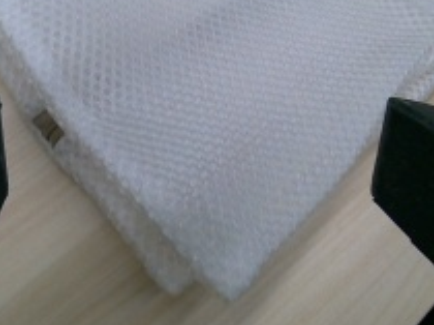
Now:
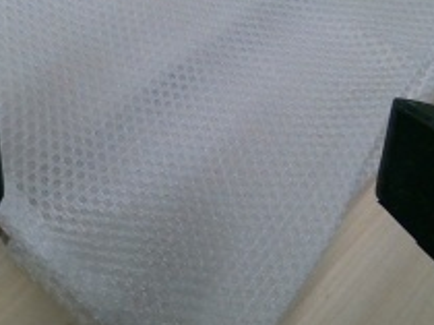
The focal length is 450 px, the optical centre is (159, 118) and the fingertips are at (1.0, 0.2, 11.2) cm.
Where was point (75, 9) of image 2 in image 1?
out of view
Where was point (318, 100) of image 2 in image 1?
[346, 50]
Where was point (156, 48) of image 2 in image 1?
out of view
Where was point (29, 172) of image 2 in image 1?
[85, 78]
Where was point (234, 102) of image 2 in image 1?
[269, 44]
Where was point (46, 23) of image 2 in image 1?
out of view
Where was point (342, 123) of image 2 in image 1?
[367, 70]
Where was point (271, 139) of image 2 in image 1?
[300, 78]
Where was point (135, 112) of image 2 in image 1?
[180, 42]
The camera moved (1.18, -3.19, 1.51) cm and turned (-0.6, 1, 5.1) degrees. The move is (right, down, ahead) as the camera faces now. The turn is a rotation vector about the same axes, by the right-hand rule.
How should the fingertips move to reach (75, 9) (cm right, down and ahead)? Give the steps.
Match in image 1: out of view, so can't triangulate
Depth ≈ 18.3 cm
Right of the camera = (x - centre x) * depth / focal length = (75 - 159) * 18.3 / 450 = -3.4 cm
Down from the camera = (y - centre y) * depth / focal length = (9 - 118) * 18.3 / 450 = -4.4 cm
From the fingertips = (right, down, depth) - fingertips = (-3.4, -4.4, 18.3) - (1.0, 0.2, 11.2) = (-4.4, -4.6, 7.1) cm
Would closing now pinch that exact spot? no
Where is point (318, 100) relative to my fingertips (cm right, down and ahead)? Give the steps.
Match in image 1: (346, 50)
Lens distortion: small
Corrected for the turn = (346, 50) rotated by (0.6, -1, -5.1) degrees = (330, 30)
Disparity in y = 30 - 100 = -70 px
Pixels from centre = 30 - 118 = -88 px
Depth = (focal length * move down - pixels from centre * move ahead) / disparity = (450 * (-3.19) - (-88) * 1.51) / (-70) = (-1435.5 - (-132.88)) / (-70) = -1302.62 / (-70) = 18.6 cm
Right of the camera = (x - centre x) * depth / focal length = (318 - 159) * 18.6 / 450 = 6.6 cm
Down from the camera = (y - centre y) * depth / focal length = (100 - 118) * 18.6 / 450 = -0.7 cm
From the fingertips = (right, down, depth) - fingertips = (6.6, -0.7, 18.6) - (1.0, 0.2, 11.2) = (5.6, -0.9, 7.4) cm
Would closing now pinch that exact spot? no
